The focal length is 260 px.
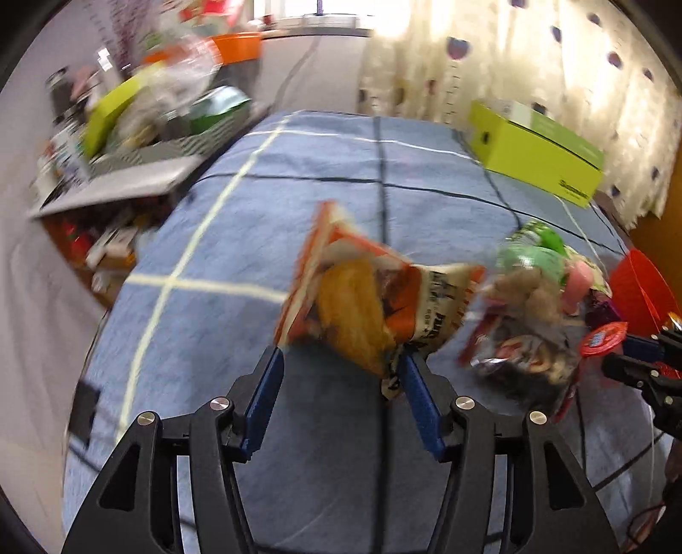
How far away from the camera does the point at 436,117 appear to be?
0.562m

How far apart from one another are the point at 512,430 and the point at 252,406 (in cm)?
8.6

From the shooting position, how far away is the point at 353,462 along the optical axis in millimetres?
113

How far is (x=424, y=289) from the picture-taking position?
0.114 meters

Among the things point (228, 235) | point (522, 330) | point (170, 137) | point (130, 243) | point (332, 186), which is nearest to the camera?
point (522, 330)

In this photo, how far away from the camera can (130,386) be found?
0.402 feet

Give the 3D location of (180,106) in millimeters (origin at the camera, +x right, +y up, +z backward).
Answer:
(-270, 307, -306)

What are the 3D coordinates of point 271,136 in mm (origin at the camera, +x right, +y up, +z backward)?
(-104, 231, -348)

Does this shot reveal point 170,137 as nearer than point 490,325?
No

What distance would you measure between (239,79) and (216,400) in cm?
71.4

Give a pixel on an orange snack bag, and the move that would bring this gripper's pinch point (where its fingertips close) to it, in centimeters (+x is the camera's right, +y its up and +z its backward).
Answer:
(358,298), offset (0.9, 2.9, 1.6)

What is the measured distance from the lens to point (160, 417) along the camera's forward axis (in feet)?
0.378

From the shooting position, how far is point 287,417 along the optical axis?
126 mm

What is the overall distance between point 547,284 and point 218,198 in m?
0.298

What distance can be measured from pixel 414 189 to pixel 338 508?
0.288m

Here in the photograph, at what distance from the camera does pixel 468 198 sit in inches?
10.50

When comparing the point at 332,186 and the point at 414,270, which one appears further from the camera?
the point at 332,186

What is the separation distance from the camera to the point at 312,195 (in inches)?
9.67
